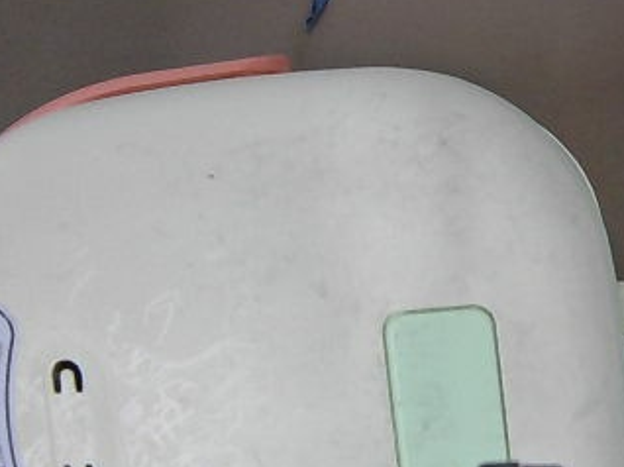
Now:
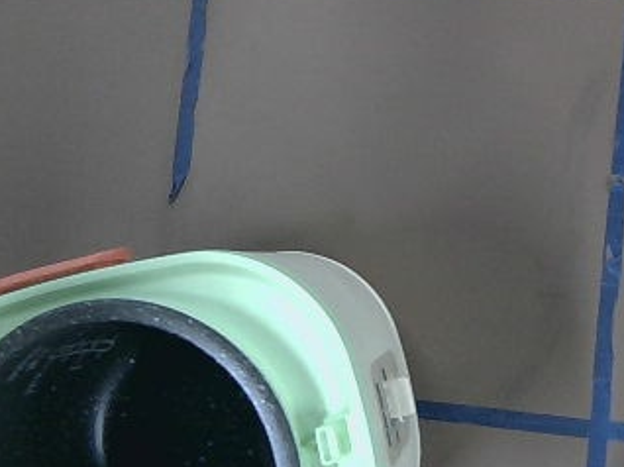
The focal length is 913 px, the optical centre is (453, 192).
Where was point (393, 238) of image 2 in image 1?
[594, 96]
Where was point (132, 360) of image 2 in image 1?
hidden
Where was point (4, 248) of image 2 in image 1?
[97, 72]
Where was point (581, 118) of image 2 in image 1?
out of view
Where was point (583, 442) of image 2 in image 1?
out of view
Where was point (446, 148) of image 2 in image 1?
out of view
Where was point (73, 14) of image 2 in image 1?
out of view
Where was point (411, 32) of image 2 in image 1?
out of view
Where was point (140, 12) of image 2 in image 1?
out of view
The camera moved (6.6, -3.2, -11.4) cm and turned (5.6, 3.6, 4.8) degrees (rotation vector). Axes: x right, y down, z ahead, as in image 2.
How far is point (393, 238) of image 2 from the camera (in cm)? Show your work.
Match in image 1: (594, 96)
Lens distortion: small
With the camera's turn undone = (594, 96) rotated by (-5.6, -3.6, -4.8) degrees = (530, 177)
Parallax in x = 530 - 393 = 137 px
Pixels from centre = 530 - 453 = 77 px
Depth = (focal length * move right - pixels from centre * move ahead) / parallax = (913 * 6.6 - 77 * (-11.4)) / 137 = (6025.8 - (-877.8)) / 137 = 6903.6 / 137 = 50.4 cm
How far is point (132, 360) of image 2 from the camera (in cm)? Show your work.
Match in image 1: hidden, so can't triangulate
Estimated depth: about 43.7 cm
